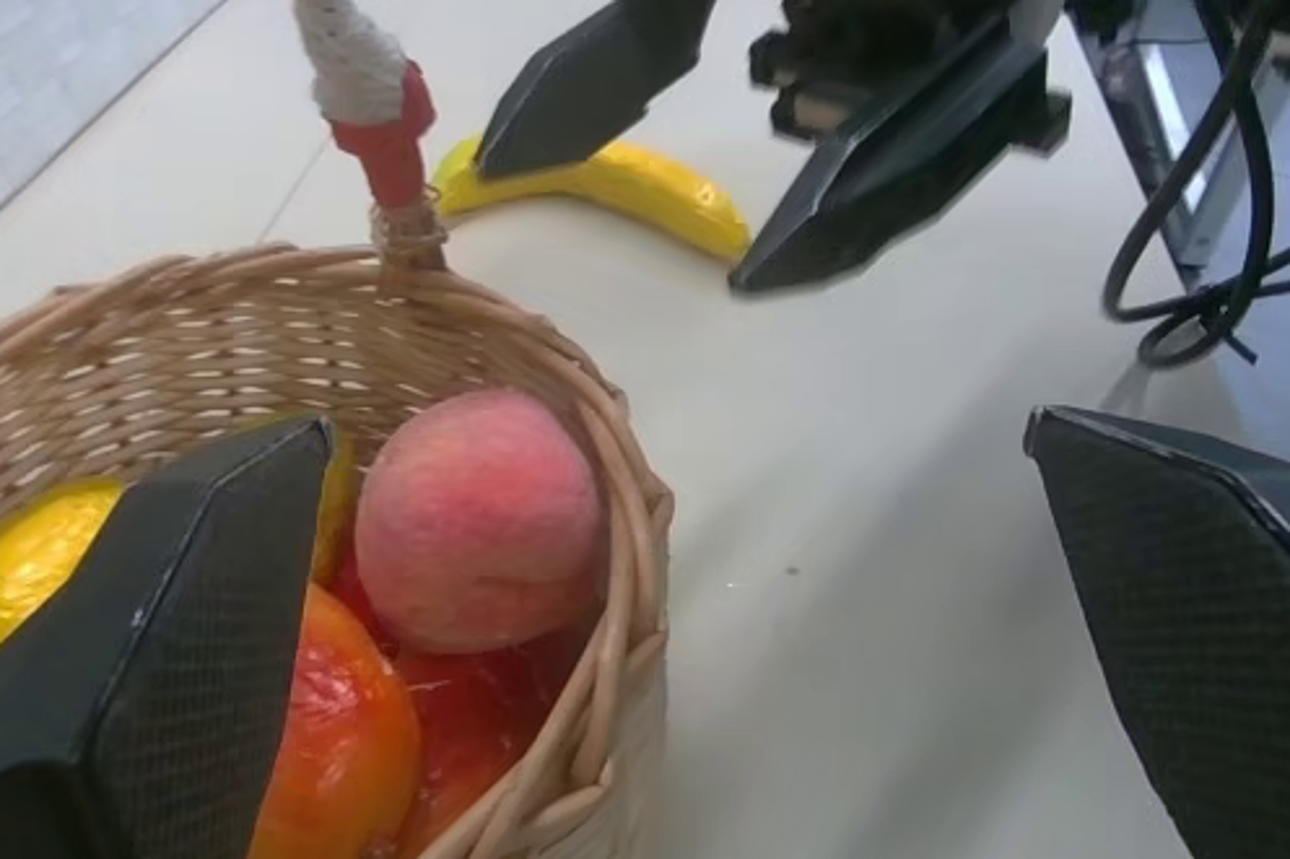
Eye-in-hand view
<question>Does the peach miss out on being the more distant of it and the yellow banana from the lens?
1) yes
2) no</question>
<answer>1</answer>
<question>Suppose the yellow banana were placed in the peach's spot. Would it appear smaller in the camera image than it does now?
1) no
2) yes</question>
<answer>1</answer>
<question>If a horizontal line swept up the image from its bottom edge, which would it touch first, the peach or the yellow banana?
1) the peach
2) the yellow banana</question>
<answer>1</answer>
